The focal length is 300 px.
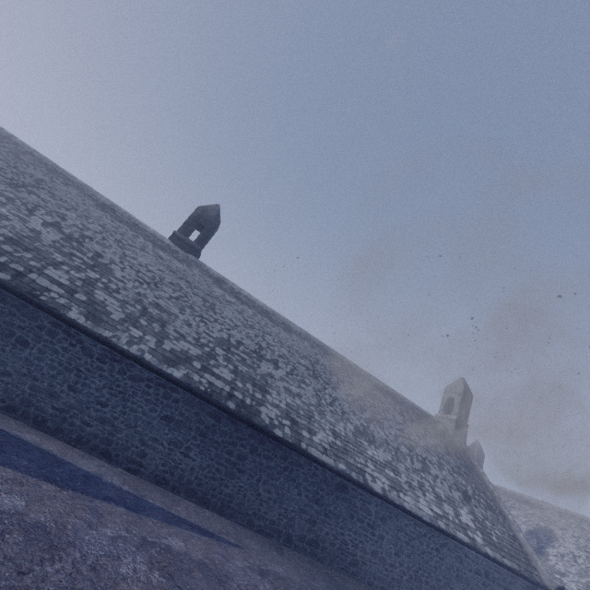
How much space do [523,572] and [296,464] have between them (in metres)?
12.6

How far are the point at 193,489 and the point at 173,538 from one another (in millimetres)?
2859

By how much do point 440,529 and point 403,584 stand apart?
2.51 m

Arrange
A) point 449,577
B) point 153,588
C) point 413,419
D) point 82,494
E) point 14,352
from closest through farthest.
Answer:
point 153,588 < point 82,494 < point 14,352 < point 449,577 < point 413,419

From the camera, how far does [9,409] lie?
320 inches

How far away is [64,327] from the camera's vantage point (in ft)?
29.7

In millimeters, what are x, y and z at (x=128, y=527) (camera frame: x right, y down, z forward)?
(-3455, 4833, 6125)

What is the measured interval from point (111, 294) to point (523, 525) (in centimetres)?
3629

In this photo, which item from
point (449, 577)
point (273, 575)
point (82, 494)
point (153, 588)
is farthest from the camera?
point (449, 577)

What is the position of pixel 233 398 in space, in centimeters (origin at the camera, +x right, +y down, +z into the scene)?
(-222, 376, 1069)

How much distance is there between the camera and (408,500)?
1246cm

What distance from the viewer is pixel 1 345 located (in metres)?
8.38

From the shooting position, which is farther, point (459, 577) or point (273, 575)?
point (459, 577)

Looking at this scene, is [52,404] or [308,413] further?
[308,413]

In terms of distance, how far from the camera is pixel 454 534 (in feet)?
41.2

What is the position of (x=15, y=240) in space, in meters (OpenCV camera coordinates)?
(-9.52, -1.87, 10.04)

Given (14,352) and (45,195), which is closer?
(14,352)

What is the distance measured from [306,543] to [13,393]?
10412 mm

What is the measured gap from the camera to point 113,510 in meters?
6.46

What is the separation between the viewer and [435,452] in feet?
57.2

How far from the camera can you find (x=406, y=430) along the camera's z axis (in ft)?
56.3

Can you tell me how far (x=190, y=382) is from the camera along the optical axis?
10008 millimetres

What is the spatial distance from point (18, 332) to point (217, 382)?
6.02m
